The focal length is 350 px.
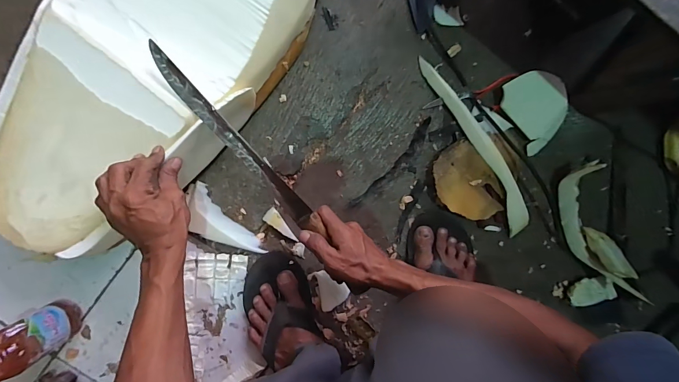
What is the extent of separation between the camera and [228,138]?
0.453 metres

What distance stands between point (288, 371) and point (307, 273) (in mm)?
207

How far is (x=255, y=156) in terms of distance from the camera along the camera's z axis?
1.528ft

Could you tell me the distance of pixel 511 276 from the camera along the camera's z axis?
2.050 ft

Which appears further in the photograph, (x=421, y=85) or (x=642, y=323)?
(x=642, y=323)

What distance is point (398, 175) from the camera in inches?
23.36

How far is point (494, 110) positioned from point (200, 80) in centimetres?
45.7

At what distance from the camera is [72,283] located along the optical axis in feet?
1.895

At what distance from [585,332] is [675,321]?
0.436 metres

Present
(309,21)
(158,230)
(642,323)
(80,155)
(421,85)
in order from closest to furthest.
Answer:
(158,230), (80,155), (309,21), (421,85), (642,323)

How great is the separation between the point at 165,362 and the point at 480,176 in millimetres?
502

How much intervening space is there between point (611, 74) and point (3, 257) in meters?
0.984

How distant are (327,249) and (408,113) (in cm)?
27.0

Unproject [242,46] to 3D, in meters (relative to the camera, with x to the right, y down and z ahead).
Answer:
(-0.129, -0.192, 0.463)

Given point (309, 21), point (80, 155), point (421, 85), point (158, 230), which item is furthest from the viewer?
point (421, 85)

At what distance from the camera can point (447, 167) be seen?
55.8 cm

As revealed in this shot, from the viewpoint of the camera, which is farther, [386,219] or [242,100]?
[386,219]

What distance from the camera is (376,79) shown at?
1.884 feet

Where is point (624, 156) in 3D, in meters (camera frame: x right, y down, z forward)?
(0.489, -0.059, 0.599)

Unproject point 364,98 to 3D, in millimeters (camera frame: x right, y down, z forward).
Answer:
(42, -153, 579)

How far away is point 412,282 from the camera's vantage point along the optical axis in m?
0.453

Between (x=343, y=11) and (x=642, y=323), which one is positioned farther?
(x=642, y=323)

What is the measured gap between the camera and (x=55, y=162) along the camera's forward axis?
46.2cm
